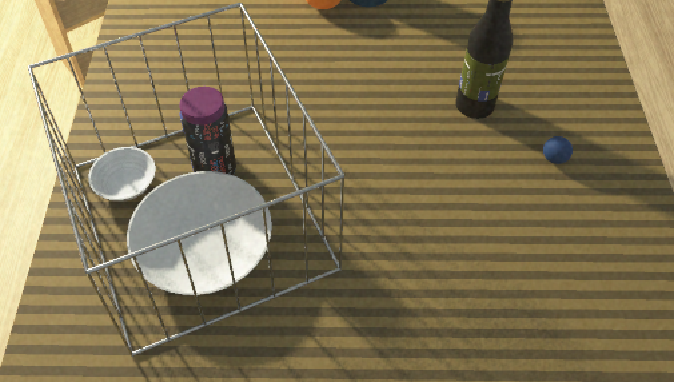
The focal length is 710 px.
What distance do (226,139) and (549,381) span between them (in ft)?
1.638

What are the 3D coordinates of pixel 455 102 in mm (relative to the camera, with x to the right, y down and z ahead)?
(184, -138, 1100)

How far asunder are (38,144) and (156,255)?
151.7 centimetres

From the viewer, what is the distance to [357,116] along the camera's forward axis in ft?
3.550

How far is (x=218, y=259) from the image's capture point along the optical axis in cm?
93.1

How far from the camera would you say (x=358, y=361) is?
86.0 centimetres

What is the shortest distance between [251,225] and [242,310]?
0.392ft

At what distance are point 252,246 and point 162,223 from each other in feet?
0.428

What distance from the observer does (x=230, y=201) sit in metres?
0.970

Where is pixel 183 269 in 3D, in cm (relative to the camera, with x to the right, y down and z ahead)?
(-20.0, 10.2, 92.2)

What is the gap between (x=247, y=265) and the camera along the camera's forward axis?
0.908 meters

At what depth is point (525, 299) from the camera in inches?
35.82

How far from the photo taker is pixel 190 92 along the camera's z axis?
912 mm

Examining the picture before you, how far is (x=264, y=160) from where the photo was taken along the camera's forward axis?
40.58 inches

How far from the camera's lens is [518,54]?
3.820 ft

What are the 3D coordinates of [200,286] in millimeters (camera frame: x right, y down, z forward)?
(-172, 120, 897)
